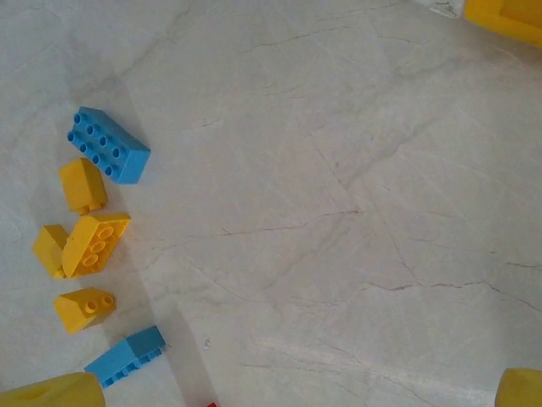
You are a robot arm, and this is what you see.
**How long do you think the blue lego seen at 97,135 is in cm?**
6.8 cm

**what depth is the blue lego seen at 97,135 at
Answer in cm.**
30.0 cm

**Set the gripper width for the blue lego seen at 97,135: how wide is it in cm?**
3.5 cm

